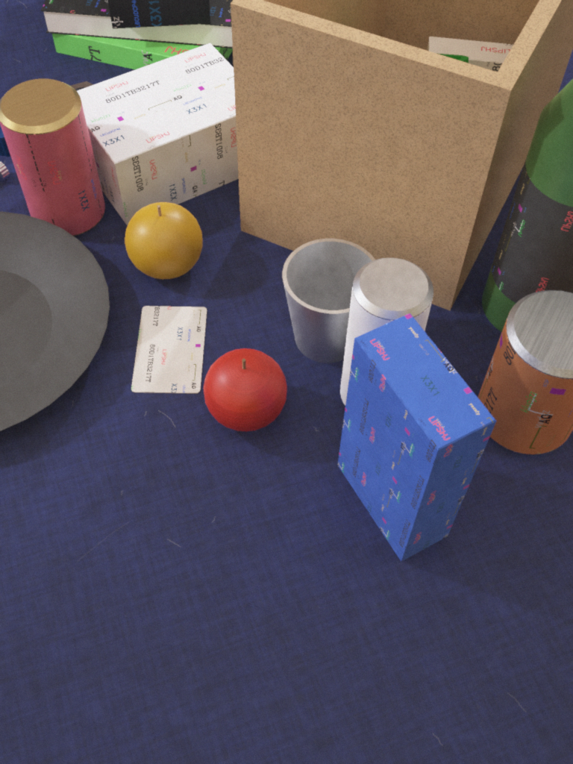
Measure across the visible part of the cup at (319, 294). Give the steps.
True span ≈ 9.4 cm
Endpoints: (301, 351), (337, 238)
Apparent span = √((337 - 301)² + (351 - 238)²) = 119 px
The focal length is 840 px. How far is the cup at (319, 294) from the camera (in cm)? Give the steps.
Distance = focal length × true span / apparent span = 840 × 9.4 / 119 = 66.4 cm
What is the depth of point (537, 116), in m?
0.75
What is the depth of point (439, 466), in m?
0.48
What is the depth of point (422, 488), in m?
0.50
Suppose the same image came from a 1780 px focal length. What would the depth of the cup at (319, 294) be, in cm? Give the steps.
Distance = focal length × true span / apparent span = 1780 × 9.4 / 119 = 140.6 cm
